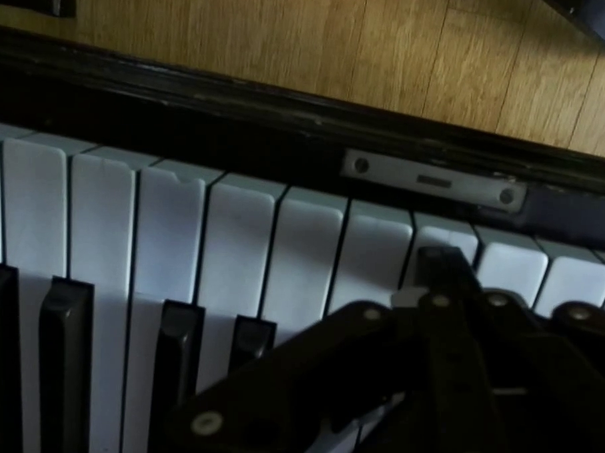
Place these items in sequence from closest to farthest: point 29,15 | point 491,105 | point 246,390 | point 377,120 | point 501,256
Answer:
point 246,390 < point 501,256 < point 377,120 < point 491,105 < point 29,15

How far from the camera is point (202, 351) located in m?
0.188

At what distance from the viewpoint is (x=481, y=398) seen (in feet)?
0.269

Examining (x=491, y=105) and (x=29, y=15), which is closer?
(x=491, y=105)

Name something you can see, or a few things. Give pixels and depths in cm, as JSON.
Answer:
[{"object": "white key", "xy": [459, 237], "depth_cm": 16.3}]

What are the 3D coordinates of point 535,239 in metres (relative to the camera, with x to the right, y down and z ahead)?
(0.086, 0.005, 0.175)

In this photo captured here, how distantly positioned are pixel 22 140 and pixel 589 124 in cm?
88.9

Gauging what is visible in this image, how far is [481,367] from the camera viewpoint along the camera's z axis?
9.1 cm

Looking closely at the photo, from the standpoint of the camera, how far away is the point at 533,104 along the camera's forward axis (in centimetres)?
81.7

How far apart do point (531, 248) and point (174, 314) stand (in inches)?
5.05

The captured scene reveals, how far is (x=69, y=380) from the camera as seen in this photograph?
7.48 inches

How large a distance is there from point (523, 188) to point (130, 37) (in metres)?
0.849

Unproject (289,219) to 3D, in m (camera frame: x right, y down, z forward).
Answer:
(-0.004, -0.002, 0.167)

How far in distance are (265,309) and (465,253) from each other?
0.074m

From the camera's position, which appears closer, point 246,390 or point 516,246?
point 246,390

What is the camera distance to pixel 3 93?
0.188 m

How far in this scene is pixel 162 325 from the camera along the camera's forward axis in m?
0.179

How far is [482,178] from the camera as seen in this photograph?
17.4 centimetres
